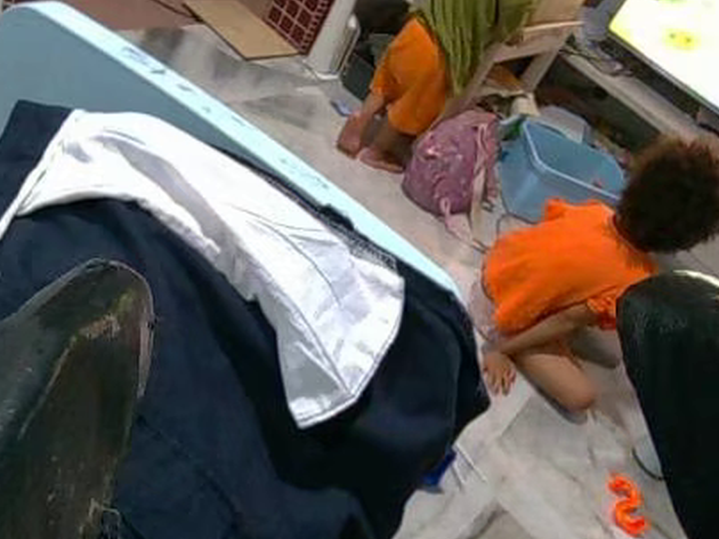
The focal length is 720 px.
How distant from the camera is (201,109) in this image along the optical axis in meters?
0.432

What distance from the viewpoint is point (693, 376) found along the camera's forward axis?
0.084 metres

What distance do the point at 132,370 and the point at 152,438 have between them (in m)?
0.194

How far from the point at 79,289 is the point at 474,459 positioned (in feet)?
3.945

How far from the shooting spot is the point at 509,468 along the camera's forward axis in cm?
124.6

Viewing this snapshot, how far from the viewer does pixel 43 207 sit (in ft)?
1.098

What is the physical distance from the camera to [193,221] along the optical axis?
360 mm

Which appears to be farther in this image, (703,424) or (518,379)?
(518,379)

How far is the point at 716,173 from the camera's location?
3.834 feet

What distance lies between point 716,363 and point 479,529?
3.701ft

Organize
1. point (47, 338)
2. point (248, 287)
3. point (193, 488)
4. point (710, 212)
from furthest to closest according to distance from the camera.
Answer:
point (710, 212) > point (248, 287) > point (193, 488) > point (47, 338)

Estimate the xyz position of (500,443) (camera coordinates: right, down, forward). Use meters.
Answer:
(0.245, 0.303, 1.277)

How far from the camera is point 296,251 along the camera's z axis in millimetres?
375

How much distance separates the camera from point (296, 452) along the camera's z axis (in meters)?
0.349

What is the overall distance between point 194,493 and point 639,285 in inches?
8.49

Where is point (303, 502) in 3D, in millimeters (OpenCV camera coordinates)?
(-27, 109, 340)

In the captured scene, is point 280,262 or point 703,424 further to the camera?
point 280,262

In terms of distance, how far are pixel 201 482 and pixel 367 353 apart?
113 mm

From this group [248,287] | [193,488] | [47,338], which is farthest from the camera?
[248,287]

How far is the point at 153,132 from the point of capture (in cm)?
37.9

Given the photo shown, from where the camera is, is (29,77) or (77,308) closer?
(77,308)

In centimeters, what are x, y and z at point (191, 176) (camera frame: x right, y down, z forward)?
(-8.7, -4.8, 36.7)
